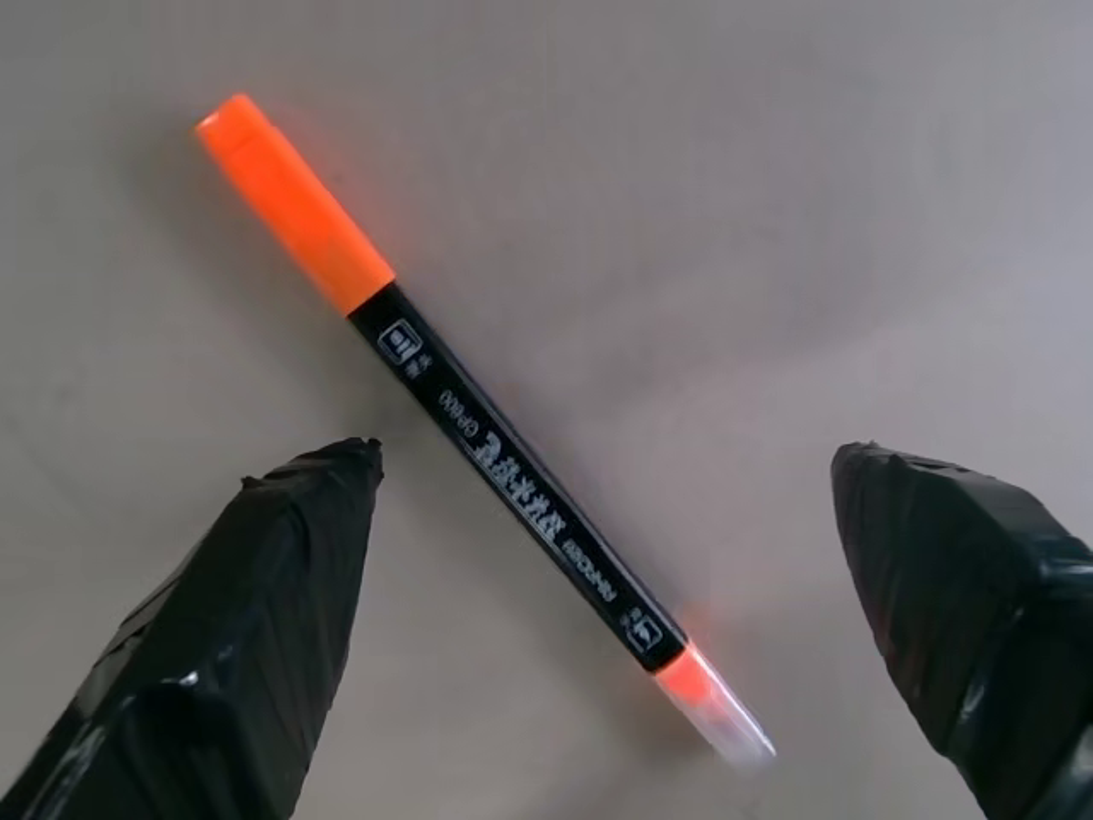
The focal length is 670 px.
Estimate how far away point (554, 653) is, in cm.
12.6
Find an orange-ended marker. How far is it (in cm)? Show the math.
Location: (480, 445)
Edges: (215, 109), (759, 759)
Span in the image = √((759 − 215)² + (759 − 109)²) = 848 px
Real span ≈ 14.9 cm
Distance = focal length × real span ÷ span in the image = 670 × 14.9 ÷ 848 = 11.8 cm
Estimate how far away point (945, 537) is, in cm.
7.2
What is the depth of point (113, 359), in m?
0.101
